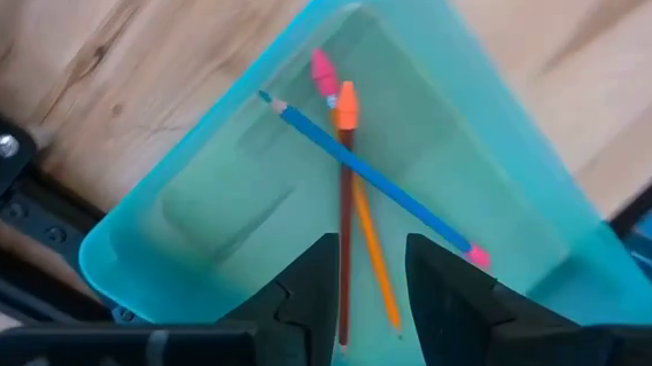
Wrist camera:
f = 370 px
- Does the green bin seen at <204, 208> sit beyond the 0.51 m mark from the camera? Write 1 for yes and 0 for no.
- 0
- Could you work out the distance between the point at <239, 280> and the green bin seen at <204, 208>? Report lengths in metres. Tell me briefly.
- Roughly 0.053 m.
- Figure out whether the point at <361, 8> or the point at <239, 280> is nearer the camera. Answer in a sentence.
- The point at <361, 8> is closer to the camera.
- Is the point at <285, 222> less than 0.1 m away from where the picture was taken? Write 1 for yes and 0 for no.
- 0
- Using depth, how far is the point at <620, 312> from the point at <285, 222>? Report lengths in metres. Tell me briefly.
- Best guess: 0.212 m.
